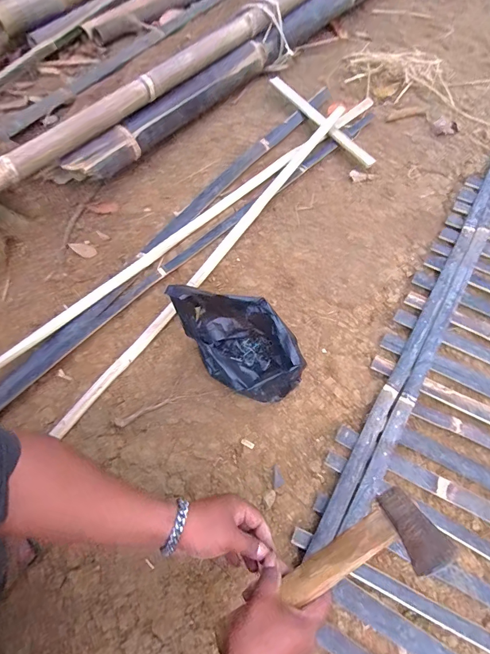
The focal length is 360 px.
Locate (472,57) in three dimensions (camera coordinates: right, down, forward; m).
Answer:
(0.692, -0.819, 1.144)

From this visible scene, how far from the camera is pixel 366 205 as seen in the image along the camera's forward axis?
86.8cm

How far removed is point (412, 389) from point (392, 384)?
1.38 inches

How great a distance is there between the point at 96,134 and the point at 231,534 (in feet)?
2.660

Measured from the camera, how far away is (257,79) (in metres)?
1.017

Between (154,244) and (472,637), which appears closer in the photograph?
(472,637)

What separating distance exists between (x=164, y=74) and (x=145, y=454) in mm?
821

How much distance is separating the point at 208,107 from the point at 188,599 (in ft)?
3.464

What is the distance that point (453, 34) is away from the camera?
121.3 cm

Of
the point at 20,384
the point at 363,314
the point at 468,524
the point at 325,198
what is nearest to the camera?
the point at 468,524

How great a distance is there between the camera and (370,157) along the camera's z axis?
0.903 m

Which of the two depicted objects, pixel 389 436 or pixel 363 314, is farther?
pixel 363 314

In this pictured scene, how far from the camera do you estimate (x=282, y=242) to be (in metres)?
0.805

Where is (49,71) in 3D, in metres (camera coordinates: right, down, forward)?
(-0.659, -0.856, 1.233)

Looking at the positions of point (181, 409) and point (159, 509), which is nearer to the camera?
point (159, 509)

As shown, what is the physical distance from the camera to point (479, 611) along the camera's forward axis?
0.490 meters

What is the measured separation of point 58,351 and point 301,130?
2.618 feet

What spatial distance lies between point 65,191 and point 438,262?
843 mm

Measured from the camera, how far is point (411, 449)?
598 millimetres

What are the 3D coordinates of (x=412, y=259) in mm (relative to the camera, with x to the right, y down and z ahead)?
(364, -145, 795)

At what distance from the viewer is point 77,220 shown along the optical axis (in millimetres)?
813

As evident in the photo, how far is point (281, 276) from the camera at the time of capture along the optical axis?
772 mm

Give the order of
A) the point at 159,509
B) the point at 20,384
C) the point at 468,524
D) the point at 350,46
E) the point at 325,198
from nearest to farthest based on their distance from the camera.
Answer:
the point at 159,509 < the point at 468,524 < the point at 20,384 < the point at 325,198 < the point at 350,46
